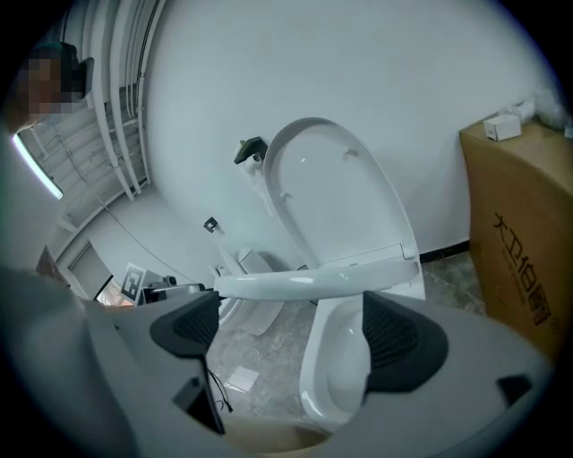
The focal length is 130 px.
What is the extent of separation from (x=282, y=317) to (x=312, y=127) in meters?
1.348

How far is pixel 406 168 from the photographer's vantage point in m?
0.403

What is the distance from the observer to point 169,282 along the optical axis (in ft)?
0.648

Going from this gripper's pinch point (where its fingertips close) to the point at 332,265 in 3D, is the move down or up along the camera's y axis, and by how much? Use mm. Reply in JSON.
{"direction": "down", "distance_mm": 99}

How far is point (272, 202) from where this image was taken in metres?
0.490

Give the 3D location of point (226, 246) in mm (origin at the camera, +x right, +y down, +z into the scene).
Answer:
(-847, 269, 1804)

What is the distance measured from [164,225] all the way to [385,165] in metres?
2.935

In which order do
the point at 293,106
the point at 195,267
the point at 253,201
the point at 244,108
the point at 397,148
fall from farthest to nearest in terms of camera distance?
the point at 195,267 > the point at 253,201 > the point at 244,108 > the point at 293,106 > the point at 397,148

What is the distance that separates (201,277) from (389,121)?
2.829 metres

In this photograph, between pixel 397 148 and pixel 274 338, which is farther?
pixel 274 338

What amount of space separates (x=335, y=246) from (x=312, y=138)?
377mm

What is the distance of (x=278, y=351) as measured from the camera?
817 millimetres

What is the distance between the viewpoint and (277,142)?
1.286 ft

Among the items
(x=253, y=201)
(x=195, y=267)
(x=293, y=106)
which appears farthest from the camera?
(x=195, y=267)

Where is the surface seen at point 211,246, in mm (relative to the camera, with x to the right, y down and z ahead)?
(-1312, 337, 2199)

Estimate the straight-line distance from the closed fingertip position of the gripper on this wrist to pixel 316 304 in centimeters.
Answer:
106.0

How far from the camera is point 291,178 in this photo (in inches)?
17.69

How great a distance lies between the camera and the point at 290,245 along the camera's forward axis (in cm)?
107.5

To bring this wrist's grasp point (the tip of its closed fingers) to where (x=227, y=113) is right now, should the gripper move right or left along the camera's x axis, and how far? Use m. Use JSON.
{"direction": "left", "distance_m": 0.308}

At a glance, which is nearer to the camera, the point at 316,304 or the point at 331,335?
the point at 331,335

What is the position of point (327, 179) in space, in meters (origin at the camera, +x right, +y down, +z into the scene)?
(0.125, -0.147, 0.391)

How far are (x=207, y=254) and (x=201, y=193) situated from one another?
1.432 metres

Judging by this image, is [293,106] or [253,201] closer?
[293,106]

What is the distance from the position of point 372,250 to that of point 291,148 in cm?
43.7

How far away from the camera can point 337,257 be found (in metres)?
0.502

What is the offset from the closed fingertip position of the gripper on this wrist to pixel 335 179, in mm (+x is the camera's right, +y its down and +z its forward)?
(153, -196, 271)

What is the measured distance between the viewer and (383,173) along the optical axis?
0.270 metres
